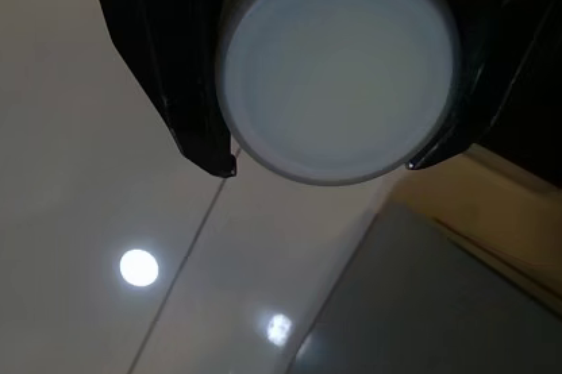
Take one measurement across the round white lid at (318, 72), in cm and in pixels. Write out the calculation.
Real size ≈ 3.3 cm
Edge pixels: (220, 72), (454, 72)
Size in the image = 454 - 220 = 234 px
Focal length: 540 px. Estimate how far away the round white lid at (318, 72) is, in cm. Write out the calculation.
Distance from the camera = focal length * real size / size in the image = 540 * 3.3 / 234 = 7.6 cm
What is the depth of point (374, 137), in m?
0.082
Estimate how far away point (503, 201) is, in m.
0.771
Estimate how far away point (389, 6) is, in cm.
7.0
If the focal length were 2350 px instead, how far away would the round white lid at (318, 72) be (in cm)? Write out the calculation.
Distance from the camera = focal length * real size / size in the image = 2350 * 3.3 / 234 = 33.1 cm
